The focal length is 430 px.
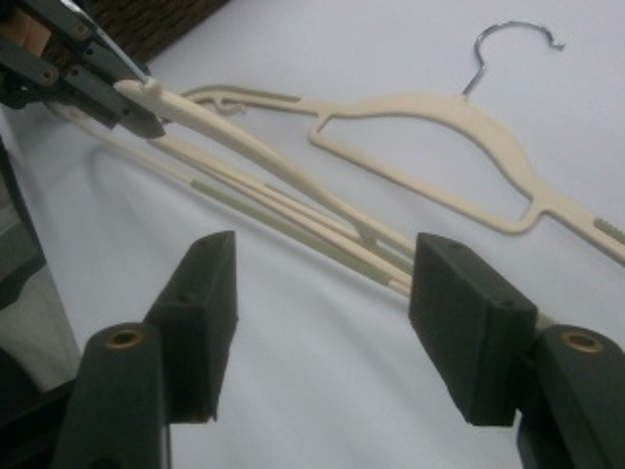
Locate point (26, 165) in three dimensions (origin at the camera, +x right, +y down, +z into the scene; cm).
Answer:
(-25.7, -6.2, 36.4)

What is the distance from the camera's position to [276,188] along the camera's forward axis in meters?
0.286

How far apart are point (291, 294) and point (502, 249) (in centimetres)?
11.7

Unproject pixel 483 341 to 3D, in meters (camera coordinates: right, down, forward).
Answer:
(0.028, 0.018, 0.073)

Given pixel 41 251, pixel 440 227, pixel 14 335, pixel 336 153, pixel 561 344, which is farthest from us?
pixel 14 335

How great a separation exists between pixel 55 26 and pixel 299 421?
22.2 centimetres

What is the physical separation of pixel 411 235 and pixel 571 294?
0.270 feet

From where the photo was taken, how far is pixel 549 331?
0.070 meters

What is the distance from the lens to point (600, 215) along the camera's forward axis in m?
0.228

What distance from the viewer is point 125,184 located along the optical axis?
323 millimetres

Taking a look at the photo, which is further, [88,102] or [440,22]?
[440,22]

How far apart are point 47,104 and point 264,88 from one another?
0.214 metres

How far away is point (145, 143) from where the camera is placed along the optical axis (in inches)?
13.35

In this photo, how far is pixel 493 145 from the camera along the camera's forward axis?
26.2cm

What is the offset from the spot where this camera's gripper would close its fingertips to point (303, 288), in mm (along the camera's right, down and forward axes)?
(-7, 25, 135)

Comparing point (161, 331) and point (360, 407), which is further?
point (360, 407)

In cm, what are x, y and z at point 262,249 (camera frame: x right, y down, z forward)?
(-3.2, 0.9, 26.7)

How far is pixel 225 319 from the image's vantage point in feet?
0.286

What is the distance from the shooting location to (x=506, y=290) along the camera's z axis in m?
0.076

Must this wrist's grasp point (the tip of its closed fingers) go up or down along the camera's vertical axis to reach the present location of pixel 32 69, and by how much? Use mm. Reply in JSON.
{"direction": "up", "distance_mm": 82}

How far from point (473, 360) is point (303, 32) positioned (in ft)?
1.120

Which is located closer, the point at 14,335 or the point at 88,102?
the point at 88,102

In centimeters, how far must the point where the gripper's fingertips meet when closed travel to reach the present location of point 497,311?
5.1

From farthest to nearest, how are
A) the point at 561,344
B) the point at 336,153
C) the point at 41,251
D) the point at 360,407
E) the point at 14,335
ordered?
1. the point at 14,335
2. the point at 41,251
3. the point at 336,153
4. the point at 360,407
5. the point at 561,344

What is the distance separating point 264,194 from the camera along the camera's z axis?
28.6 centimetres

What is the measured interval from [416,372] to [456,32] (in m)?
0.244

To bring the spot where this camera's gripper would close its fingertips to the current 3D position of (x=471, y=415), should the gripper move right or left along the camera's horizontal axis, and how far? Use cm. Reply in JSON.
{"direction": "right", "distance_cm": 2.6}
